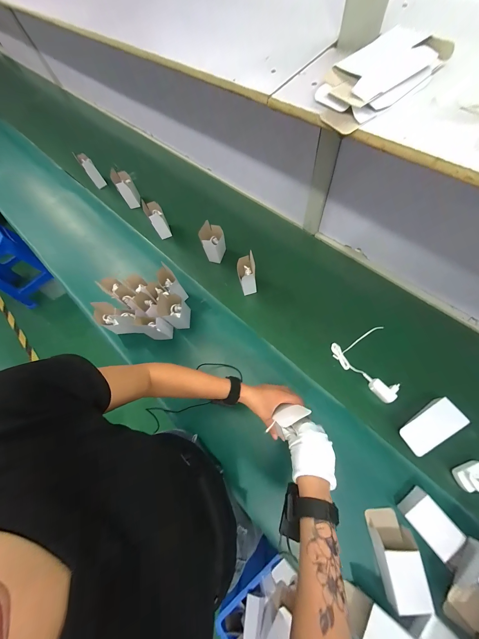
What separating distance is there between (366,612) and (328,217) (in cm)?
92.7

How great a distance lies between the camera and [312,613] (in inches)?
9.92

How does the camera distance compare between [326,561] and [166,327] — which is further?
[166,327]

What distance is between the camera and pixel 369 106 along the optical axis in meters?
0.32

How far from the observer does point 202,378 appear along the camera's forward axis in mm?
452

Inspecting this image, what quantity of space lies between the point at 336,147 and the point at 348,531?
2.901ft

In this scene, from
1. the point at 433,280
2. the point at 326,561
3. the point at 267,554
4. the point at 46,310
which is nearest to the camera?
the point at 326,561

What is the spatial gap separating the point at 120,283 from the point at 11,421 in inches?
22.83

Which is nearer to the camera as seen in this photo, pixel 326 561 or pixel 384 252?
pixel 326 561

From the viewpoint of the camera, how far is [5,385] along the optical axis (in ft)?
0.70

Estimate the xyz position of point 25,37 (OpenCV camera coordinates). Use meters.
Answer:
(-1.339, -1.764, 1.430)

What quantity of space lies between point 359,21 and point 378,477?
0.89 m

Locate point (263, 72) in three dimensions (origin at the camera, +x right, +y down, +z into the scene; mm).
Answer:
(99, -1021, 943)

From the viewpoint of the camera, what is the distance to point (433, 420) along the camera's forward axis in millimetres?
521

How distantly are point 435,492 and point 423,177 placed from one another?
2.381ft

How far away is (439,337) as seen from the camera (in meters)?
0.65

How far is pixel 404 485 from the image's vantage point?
51.3 centimetres

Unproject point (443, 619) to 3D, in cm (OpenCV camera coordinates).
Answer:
(37.9, 55.7, 42.4)

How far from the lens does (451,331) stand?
2.101 ft

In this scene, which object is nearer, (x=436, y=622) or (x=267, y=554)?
(x=436, y=622)

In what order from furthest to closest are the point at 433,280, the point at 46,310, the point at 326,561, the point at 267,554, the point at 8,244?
the point at 46,310 → the point at 8,244 → the point at 267,554 → the point at 433,280 → the point at 326,561

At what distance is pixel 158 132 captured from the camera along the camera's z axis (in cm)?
117.7

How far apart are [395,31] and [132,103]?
4.001ft
